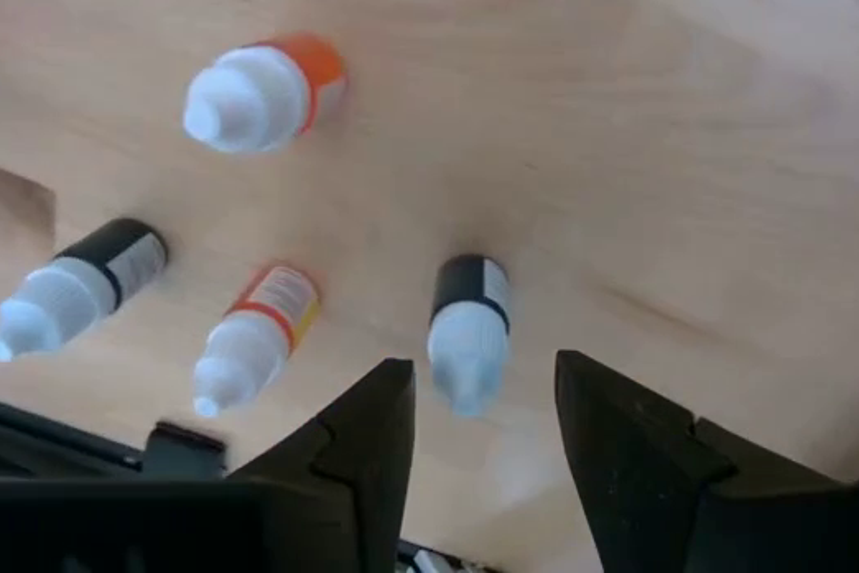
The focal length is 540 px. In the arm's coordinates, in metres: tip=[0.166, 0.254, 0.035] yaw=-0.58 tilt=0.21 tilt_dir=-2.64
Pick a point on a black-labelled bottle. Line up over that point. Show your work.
Black-labelled bottle: pixel (469, 325)
Where the gripper would land: (486, 370)
Gap right in the image ≈ -0.004 m
Gap up in the image ≈ 0.009 m
Image right, in the arm's axes = (cos(yaw), sin(yaw)) = (cos(-0.58), sin(-0.58)) = (0.836, -0.548)
Image up, in the arm's axes = (-sin(yaw), cos(yaw)) = (0.548, 0.836)
Move = gap right × image right + gap up × image up = -0.004 × (0.836, -0.548) + 0.009 × (0.548, 0.836) = (0.002, 0.010) m
Goal = tip + move = (0.166, 0.254) + (0.002, 0.010) = (0.168, 0.264) m
Length of the move = √(0.002² + 0.010²) = 0.010 m
Lined up before the move (within 0.02 m)? 0.010 < 0.02, so yes
